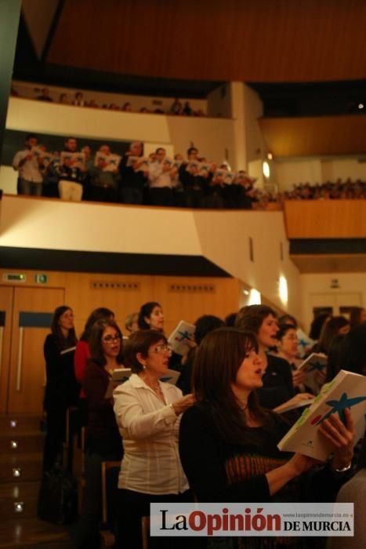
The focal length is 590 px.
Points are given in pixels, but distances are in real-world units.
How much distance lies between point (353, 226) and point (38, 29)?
810 cm

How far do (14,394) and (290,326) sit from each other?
200 inches

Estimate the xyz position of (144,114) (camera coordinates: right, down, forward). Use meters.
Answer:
(-0.88, -3.67, 13.44)

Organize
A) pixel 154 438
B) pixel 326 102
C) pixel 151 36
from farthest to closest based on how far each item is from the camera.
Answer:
1. pixel 326 102
2. pixel 151 36
3. pixel 154 438

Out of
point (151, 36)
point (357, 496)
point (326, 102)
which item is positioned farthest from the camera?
point (326, 102)

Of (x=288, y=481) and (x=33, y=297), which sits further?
(x=33, y=297)

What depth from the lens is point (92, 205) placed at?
27.4 feet

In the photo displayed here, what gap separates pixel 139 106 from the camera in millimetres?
15086

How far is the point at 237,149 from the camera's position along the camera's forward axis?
14336 millimetres

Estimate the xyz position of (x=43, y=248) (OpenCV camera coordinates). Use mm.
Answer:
(-1904, -358, 8000)

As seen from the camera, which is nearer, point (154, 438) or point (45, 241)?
point (154, 438)

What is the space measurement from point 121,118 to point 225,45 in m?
3.15

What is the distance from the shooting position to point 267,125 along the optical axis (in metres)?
15.6

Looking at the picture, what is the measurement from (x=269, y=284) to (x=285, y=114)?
7340 mm

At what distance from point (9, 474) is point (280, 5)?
12.1 metres

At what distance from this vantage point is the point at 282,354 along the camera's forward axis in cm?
456

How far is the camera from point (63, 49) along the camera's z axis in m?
13.4

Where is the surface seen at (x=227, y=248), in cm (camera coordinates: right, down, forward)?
(70, -41, 924)

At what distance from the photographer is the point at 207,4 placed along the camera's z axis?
43.5 feet

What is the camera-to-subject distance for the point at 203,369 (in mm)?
1955

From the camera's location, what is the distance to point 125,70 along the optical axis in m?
14.1

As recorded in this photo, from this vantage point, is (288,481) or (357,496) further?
(288,481)

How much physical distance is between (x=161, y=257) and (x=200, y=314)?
1.16m
